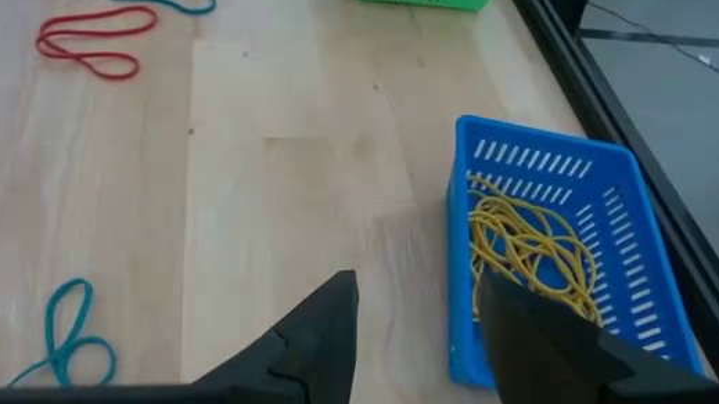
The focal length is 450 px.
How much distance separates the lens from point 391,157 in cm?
31.0

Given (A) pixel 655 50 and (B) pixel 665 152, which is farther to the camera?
(A) pixel 655 50

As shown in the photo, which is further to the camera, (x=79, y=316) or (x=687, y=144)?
(x=687, y=144)

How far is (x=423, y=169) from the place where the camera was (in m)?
0.309

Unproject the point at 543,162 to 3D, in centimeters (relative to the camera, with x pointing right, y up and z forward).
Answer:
(11.6, 2.5, 27.8)

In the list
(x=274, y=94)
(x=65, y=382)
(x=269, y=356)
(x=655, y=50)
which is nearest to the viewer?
(x=269, y=356)

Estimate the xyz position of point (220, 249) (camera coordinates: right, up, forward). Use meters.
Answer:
(-0.077, -0.027, 0.251)

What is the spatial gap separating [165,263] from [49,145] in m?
0.107

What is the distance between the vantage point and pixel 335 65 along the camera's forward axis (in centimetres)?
35.3

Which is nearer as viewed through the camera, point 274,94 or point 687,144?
point 274,94

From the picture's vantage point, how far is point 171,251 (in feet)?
0.807

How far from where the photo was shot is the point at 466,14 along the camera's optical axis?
42.5 cm

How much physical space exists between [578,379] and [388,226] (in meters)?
0.217

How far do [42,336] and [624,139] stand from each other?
0.388m

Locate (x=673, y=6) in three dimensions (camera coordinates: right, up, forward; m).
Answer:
(1.695, 1.056, 2.371)

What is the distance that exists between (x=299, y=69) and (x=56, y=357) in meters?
0.238

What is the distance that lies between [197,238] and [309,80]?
150 mm

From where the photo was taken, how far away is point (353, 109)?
0.330 meters

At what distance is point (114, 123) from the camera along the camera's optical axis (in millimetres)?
286

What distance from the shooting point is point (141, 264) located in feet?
0.784

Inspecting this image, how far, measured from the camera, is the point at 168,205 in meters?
0.261

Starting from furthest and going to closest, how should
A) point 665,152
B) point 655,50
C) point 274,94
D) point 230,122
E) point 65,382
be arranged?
point 655,50
point 665,152
point 274,94
point 230,122
point 65,382

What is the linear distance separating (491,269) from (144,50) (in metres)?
0.282
